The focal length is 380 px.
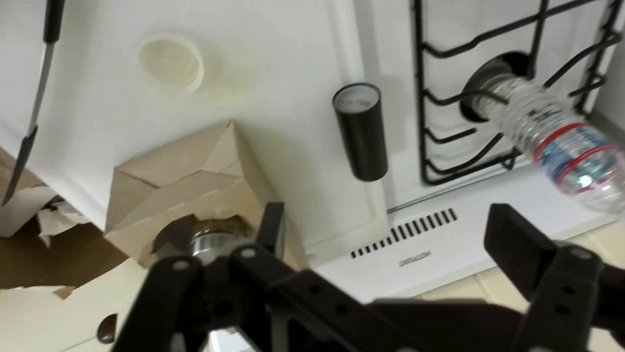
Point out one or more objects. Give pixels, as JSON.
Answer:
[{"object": "small clear lid", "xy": [171, 62]}]

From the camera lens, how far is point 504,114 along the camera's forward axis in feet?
1.401

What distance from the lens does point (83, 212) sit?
0.350 metres

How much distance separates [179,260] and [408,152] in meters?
0.395

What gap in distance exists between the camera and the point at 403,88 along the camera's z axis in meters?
0.397

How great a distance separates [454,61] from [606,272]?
34.9 centimetres

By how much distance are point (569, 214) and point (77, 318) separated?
34.07 inches

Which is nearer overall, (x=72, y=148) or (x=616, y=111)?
(x=72, y=148)

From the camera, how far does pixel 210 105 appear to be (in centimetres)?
30.3

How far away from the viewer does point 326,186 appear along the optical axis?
0.410 metres

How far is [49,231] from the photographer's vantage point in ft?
1.880

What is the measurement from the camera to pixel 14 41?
0.234 m

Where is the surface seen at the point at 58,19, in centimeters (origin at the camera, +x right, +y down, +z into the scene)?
(-15.0, -9.3, 22.4)

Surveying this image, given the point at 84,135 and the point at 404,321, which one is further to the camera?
the point at 84,135

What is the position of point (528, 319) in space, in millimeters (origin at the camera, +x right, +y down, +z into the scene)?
(45, 30, 78)

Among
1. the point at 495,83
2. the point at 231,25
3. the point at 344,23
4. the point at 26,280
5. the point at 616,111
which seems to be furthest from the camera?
the point at 26,280

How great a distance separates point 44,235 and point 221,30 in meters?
0.501

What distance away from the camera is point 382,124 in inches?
12.98
